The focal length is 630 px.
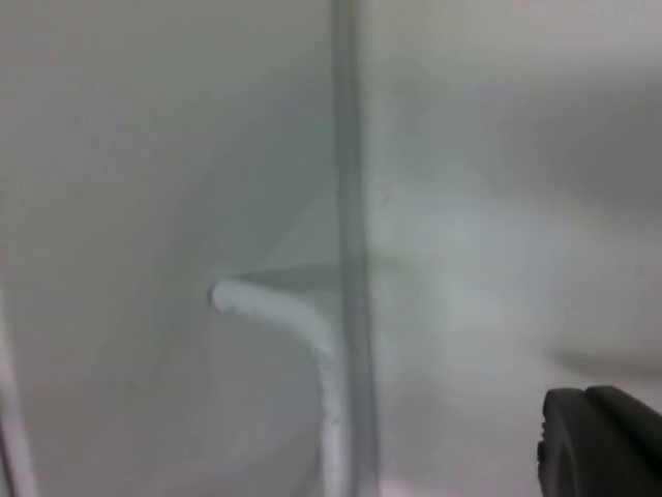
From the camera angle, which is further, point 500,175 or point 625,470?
point 500,175

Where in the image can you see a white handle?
(300,322)

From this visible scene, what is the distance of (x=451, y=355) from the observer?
0.513ft

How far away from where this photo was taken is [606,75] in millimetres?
118

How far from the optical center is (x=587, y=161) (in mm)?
124

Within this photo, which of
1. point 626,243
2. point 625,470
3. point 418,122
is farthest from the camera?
point 418,122

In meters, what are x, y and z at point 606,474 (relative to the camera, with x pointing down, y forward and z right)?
(0.029, 0.087, 0.037)

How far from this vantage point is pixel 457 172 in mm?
142

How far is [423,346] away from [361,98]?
0.209 ft

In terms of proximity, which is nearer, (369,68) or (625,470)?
(625,470)

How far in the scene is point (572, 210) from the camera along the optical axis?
0.419ft

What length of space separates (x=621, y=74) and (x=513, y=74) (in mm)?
21

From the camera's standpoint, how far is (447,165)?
144mm

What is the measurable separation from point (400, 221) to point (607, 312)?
5.2cm

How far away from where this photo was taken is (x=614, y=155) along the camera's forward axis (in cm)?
12.0

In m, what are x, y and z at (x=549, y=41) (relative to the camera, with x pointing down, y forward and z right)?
(-0.042, 0.123, 0.041)

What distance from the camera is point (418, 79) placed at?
0.143 meters

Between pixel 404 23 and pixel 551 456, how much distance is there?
9.5cm
